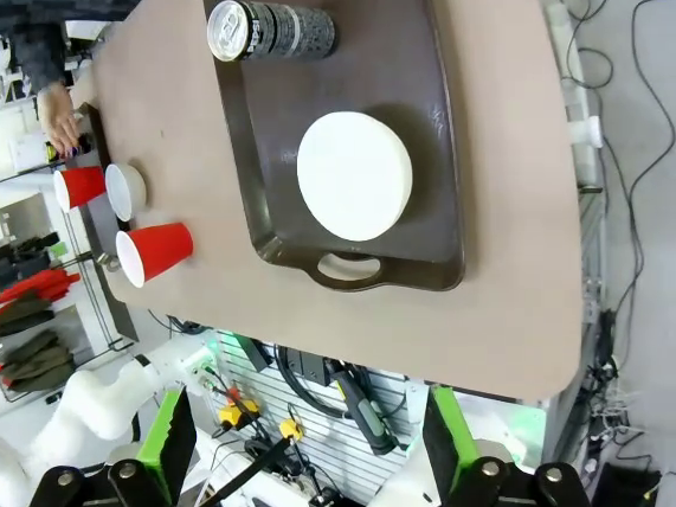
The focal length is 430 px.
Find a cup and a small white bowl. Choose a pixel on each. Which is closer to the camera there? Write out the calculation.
Cup: pixel (148, 251), depth ≈ 65.0 cm
Small white bowl: pixel (127, 192), depth ≈ 73.3 cm
Comparison: 65.0 < 73.3
Closer to the camera: cup
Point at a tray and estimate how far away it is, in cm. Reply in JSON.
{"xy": [382, 74], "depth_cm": 35.1}
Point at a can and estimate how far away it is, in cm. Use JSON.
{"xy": [245, 30], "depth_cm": 28.7}
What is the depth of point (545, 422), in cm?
51.0
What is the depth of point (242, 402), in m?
1.11
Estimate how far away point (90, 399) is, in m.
0.92
